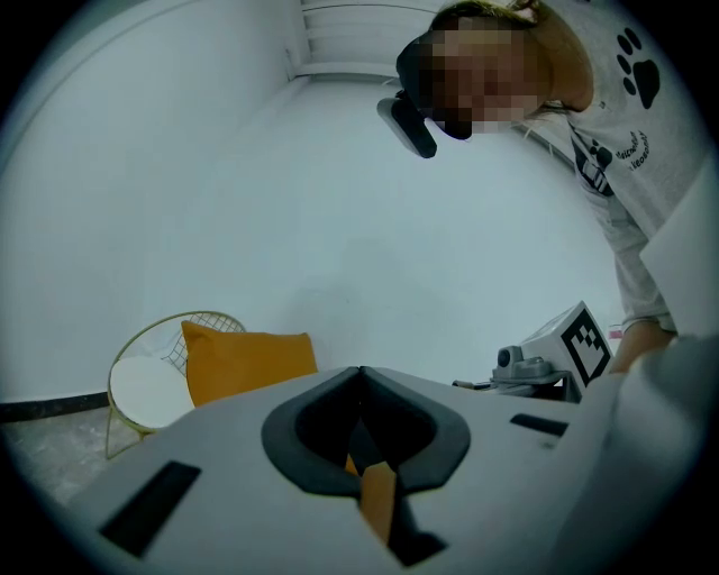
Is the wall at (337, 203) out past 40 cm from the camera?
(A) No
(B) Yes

(B) Yes

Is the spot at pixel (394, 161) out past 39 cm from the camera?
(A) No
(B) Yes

(B) Yes

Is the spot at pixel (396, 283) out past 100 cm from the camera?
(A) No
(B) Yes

(A) No

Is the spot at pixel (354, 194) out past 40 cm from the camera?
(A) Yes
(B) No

(A) Yes

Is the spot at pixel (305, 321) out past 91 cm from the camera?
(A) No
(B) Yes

(A) No

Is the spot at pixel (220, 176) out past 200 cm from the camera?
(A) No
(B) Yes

(A) No

